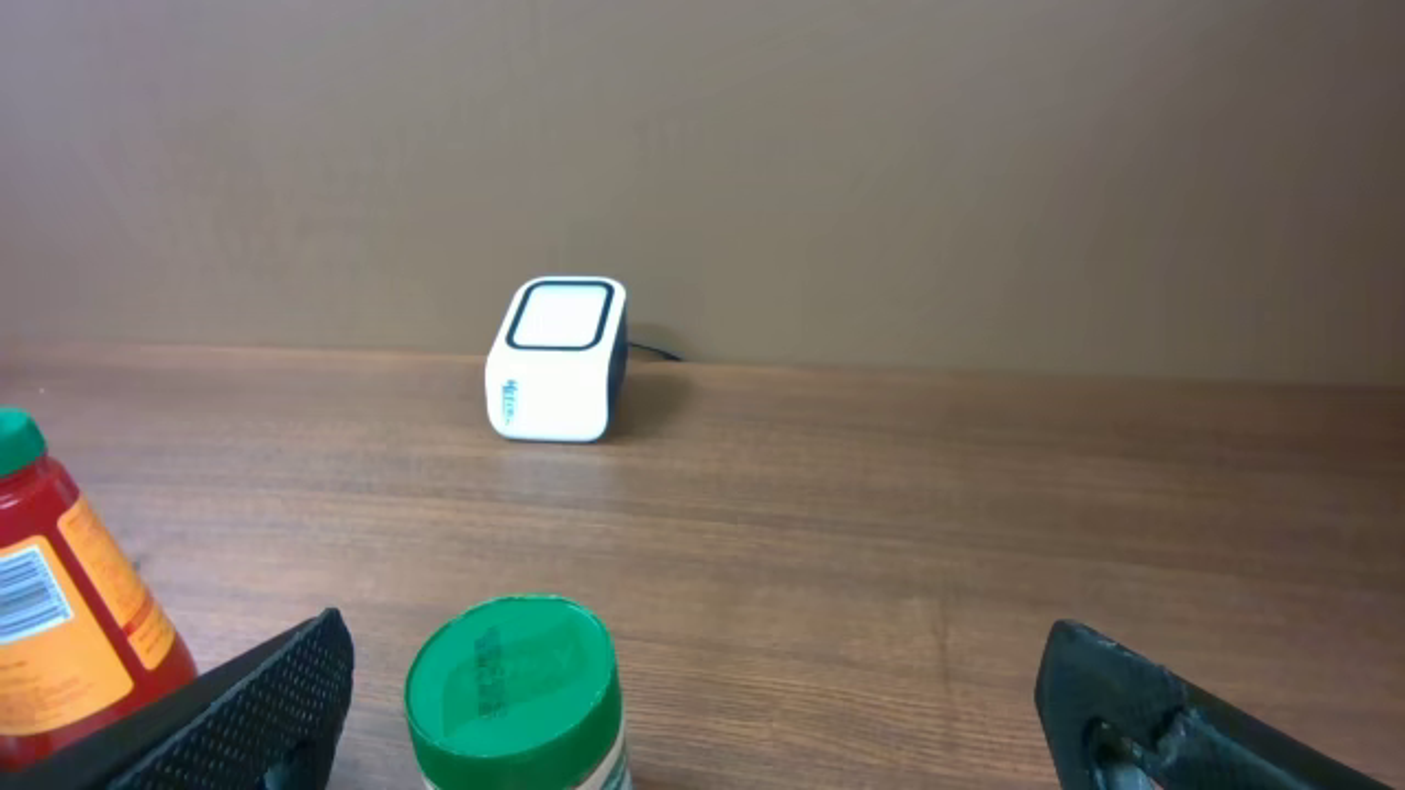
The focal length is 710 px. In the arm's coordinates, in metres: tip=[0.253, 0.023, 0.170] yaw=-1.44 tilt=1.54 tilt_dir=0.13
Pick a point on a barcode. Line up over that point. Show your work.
Barcode: pixel (40, 595)
Spot straight below the gripper: below the picture
Offset right in the picture ≈ -0.220 m
Offset up in the picture ≈ 0.112 m
Picture right, in the arm's axes = (cos(yaw), sin(yaw)) = (cos(-1.44), sin(-1.44)) = (0.130, -0.991)
Picture up, in the arm's axes = (-sin(yaw), cos(yaw)) = (0.991, 0.130)
Move = offset right × picture right + offset up × picture up = -0.220 × (0.130, -0.991) + 0.112 × (0.991, 0.130) = (0.082, 0.233) m
Goal = tip + move = (0.253, 0.023) + (0.082, 0.233) = (0.335, 0.256) m
Length of the move = √(0.082² + 0.233²) = 0.247 m
Lined up before the move (within 0.02 m)? 0.247 ≥ 0.02, so no
